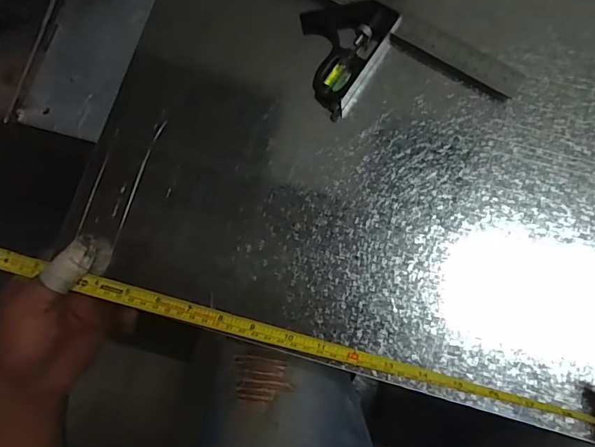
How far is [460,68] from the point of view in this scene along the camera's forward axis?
0.34 metres

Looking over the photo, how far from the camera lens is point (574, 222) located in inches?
12.21

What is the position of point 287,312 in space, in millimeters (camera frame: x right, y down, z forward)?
(-6, 67, 332)

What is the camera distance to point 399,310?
31.9 cm

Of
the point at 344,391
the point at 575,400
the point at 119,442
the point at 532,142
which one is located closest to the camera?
the point at 575,400

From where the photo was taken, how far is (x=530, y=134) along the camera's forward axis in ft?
1.08

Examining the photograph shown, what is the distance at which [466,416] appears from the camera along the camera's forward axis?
0.49 m

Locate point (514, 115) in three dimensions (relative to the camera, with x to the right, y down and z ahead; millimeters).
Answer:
(178, -89, 333)

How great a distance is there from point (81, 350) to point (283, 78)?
278 mm

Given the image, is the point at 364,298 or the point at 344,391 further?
the point at 344,391

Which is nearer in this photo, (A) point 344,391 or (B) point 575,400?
(B) point 575,400

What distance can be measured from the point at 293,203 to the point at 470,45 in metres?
0.20

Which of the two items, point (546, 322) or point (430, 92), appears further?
point (430, 92)

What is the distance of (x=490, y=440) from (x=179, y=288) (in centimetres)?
37.8

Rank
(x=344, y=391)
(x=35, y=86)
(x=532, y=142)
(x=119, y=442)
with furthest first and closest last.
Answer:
(x=119, y=442)
(x=344, y=391)
(x=35, y=86)
(x=532, y=142)

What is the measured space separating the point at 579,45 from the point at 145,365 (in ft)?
3.41

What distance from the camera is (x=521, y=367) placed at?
0.30 meters

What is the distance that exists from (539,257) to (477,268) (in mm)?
49

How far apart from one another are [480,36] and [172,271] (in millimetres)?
316

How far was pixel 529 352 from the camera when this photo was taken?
0.30 metres

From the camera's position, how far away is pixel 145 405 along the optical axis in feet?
3.45

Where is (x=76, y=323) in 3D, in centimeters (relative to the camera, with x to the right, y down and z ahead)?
(-17.1, 7.8, 36.6)

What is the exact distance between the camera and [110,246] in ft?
1.20
